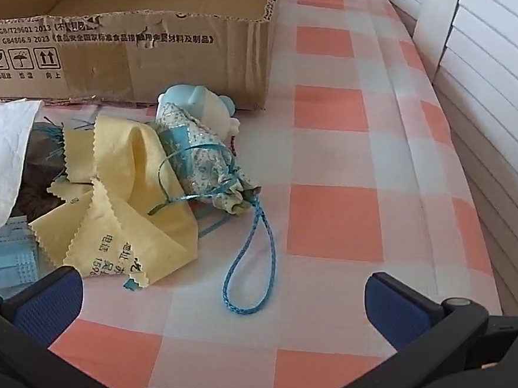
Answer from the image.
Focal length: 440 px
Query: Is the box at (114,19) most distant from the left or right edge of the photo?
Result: Right
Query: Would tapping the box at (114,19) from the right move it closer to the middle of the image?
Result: No
